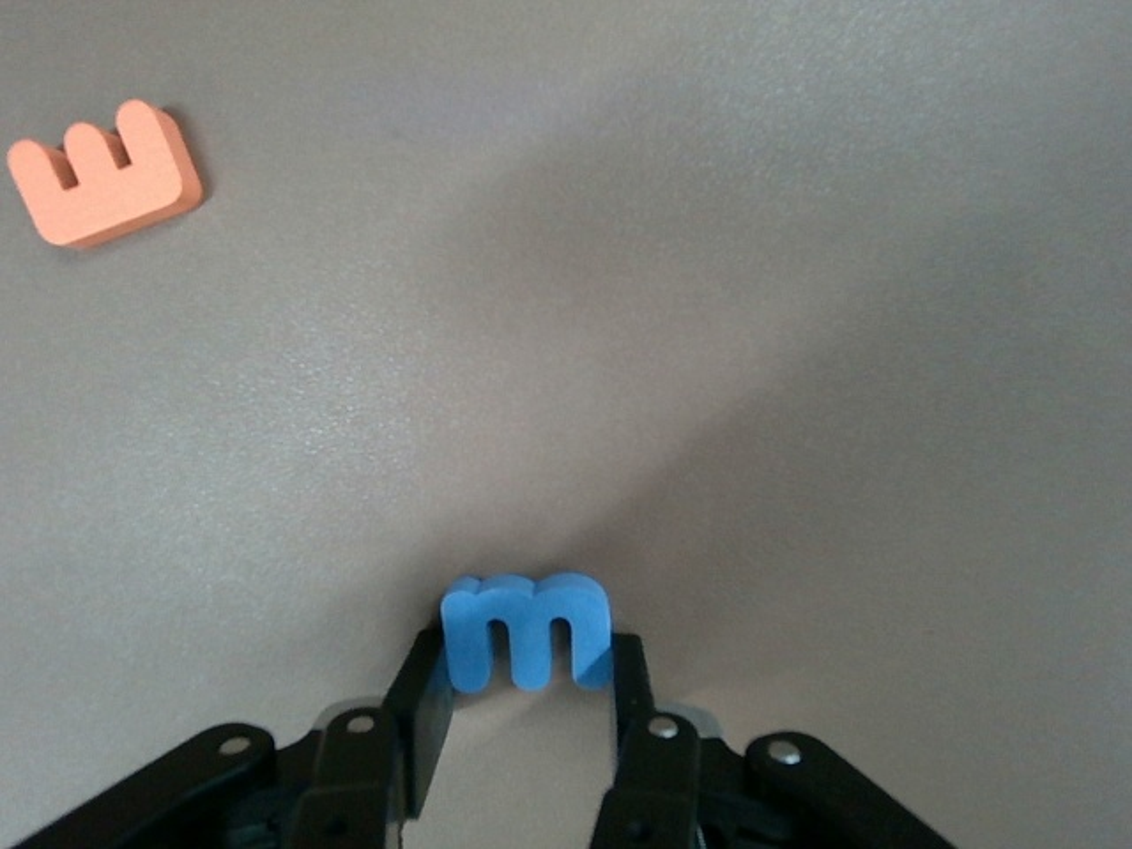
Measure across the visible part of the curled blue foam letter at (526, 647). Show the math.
True size ≈ 2.4 cm
Edges: (525, 576), (528, 688)
Apparent size = √((528 - 525)² + (688 - 576)²) = 112 px
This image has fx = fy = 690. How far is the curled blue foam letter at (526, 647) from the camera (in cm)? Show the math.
Distance from the camera = focal length × true size / apparent size = 690 × 2.4 / 112 = 14.8 cm
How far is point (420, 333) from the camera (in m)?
0.146
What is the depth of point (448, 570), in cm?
15.4
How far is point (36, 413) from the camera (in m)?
0.148
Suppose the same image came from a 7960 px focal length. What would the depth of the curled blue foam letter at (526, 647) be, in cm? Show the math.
Distance from the camera = focal length × true size / apparent size = 7960 × 2.4 / 112 = 170.6 cm
